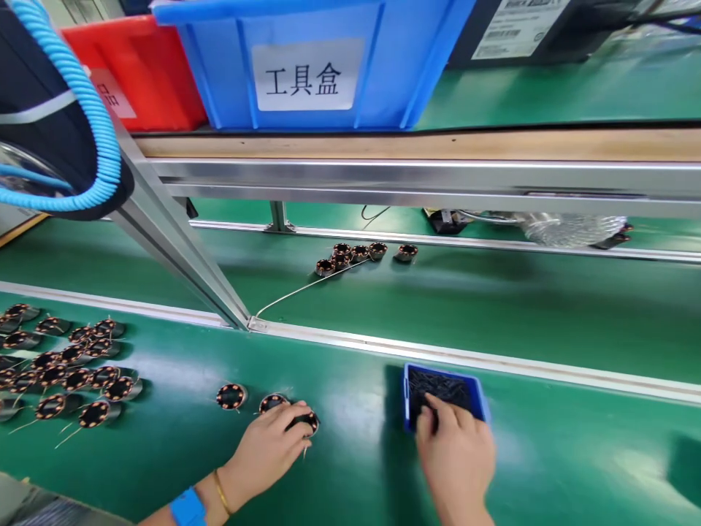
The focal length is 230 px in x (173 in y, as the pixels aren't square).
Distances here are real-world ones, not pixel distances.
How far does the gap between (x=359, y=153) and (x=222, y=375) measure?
0.560 m

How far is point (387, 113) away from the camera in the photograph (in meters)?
0.130

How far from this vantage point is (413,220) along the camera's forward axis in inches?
35.18

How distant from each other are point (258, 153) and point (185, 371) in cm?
57.1

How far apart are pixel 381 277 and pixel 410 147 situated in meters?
0.583

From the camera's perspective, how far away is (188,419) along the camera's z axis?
376mm

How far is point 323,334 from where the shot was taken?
21.31 inches

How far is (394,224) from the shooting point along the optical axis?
889 millimetres

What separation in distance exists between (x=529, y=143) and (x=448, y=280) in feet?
2.063

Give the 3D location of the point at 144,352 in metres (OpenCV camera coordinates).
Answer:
(-0.471, 0.282, 0.424)

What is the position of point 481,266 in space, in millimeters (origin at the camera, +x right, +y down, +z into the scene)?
(343, 15, 794)

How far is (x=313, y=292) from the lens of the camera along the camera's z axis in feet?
2.027

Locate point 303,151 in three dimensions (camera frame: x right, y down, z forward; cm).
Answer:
(-2.9, -9.3, 14.4)

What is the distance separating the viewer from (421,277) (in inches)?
29.03

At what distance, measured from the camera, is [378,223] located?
34.87 inches

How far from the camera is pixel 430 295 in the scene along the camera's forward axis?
0.713m

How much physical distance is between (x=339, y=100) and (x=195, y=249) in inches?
8.12
